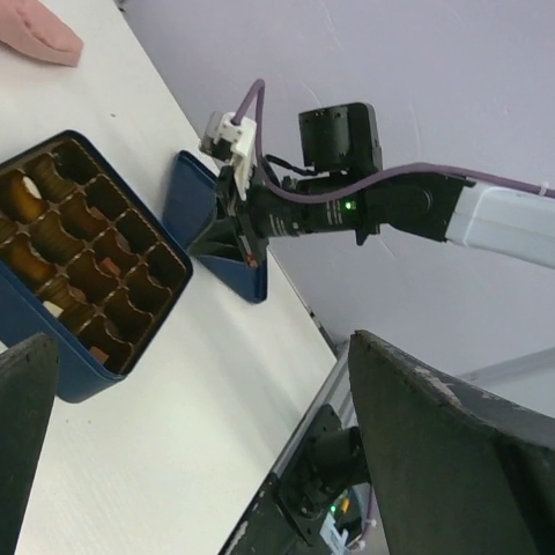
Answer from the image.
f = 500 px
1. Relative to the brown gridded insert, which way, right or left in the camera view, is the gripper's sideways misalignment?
Right.
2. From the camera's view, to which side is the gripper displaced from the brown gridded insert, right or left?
Right.
